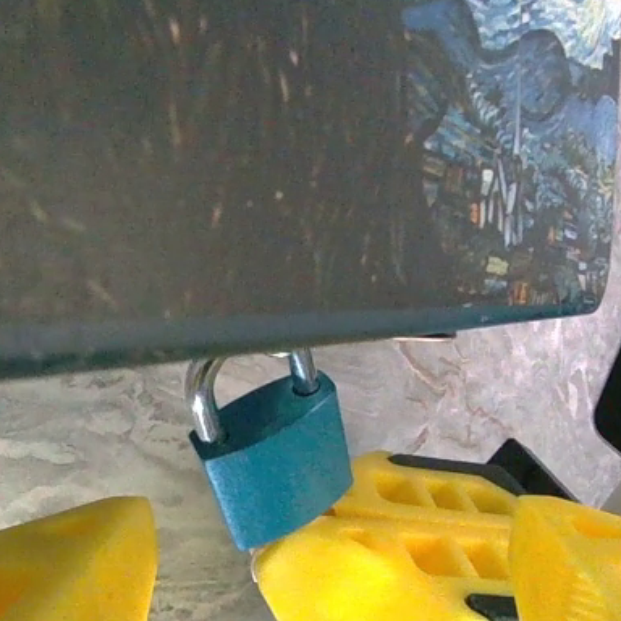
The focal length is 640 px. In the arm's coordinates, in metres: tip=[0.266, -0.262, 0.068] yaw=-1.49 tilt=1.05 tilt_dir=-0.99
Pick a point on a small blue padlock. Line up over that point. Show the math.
Small blue padlock: at (272, 458)
Going straight down, the gripper lands at: (219, 503)
Offset right in the image ≈ 0.004 m
Offset up in the image ≈ 0.008 m
Image right, in the arm's axes = (cos(yaw), sin(yaw)) = (cos(-1.49), sin(-1.49)) = (0.081, -0.997)
Image up, in the arm's axes = (-sin(yaw), cos(yaw)) = (0.997, 0.081)
Move = offset right × image right + offset up × image up = 0.004 × (0.081, -0.997) + 0.008 × (0.997, 0.081) = (0.008, -0.003) m
New position = tip + move = (0.266, -0.262) + (0.008, -0.003) = (0.274, -0.265) m
Length of the move = √(0.008² + (-0.003)²) = 0.009 m
Lined up to begin with (within 0.02 m)? 0.009 < 0.02, so yes
